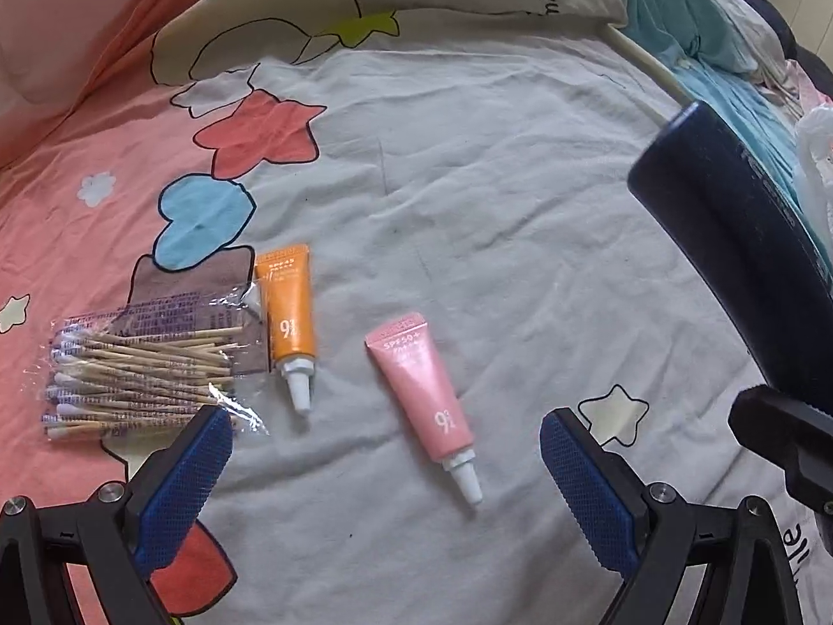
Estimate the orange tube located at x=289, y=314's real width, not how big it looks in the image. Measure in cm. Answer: 1.9 centimeters.
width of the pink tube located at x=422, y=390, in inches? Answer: 0.7 inches.
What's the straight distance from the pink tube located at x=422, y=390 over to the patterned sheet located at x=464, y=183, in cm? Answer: 10.7 centimeters.
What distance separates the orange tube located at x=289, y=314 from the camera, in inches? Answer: 5.8 inches.
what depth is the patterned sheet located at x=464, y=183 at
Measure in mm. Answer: 187 millimeters.
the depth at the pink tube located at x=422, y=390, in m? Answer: 0.135 meters.
